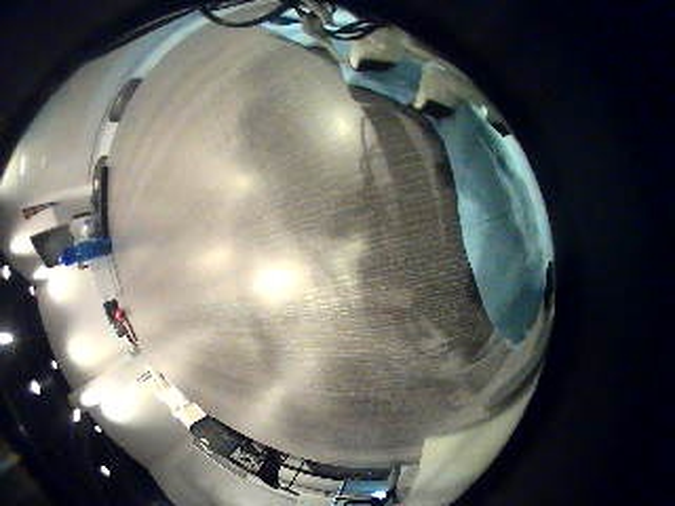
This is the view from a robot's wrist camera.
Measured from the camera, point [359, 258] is 7.4 cm away.
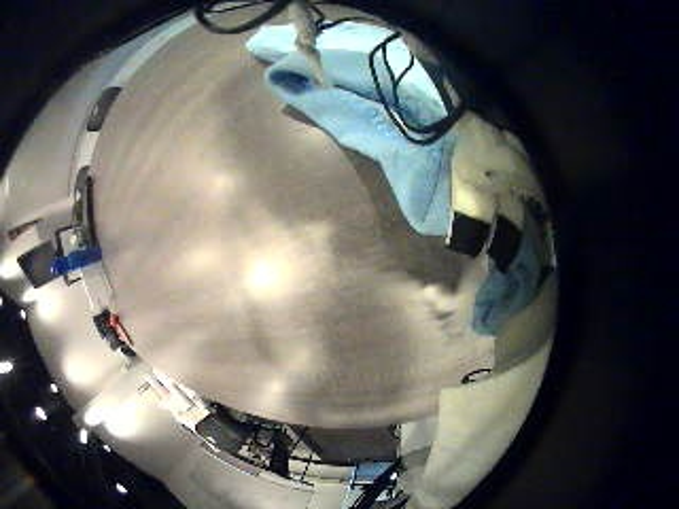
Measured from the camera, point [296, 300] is 14.9 cm away.
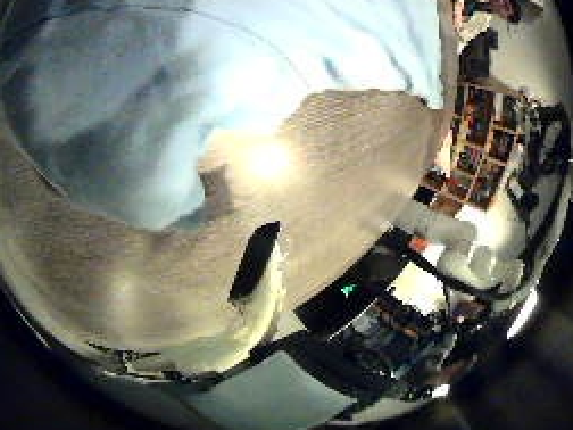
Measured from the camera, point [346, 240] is 21.5 cm away.
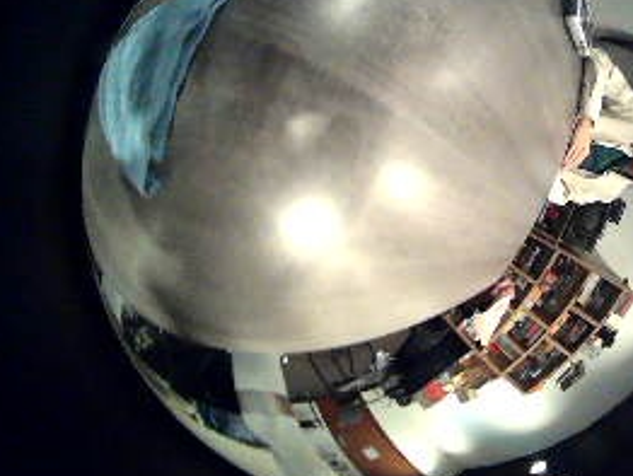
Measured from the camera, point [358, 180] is 12.8 cm away.
